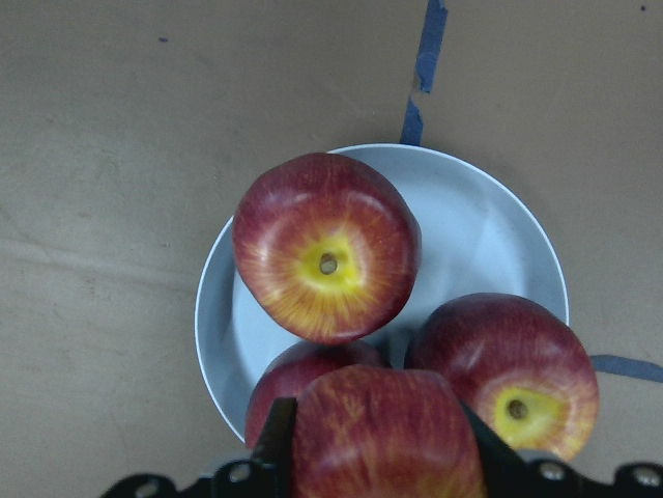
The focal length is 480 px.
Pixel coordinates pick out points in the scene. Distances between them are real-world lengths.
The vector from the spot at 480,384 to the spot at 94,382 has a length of 208 mm.
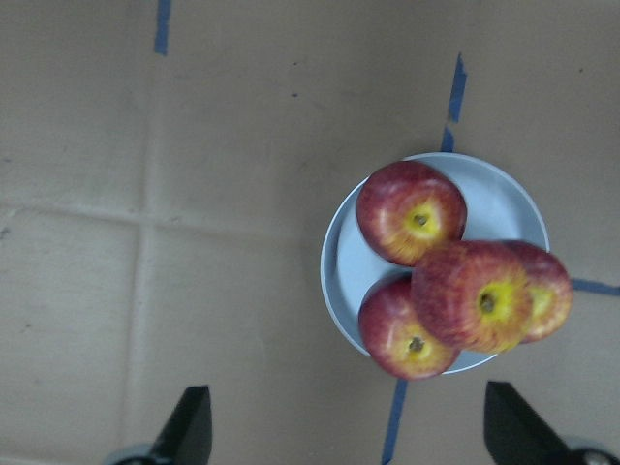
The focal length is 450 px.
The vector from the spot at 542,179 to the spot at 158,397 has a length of 377 mm.
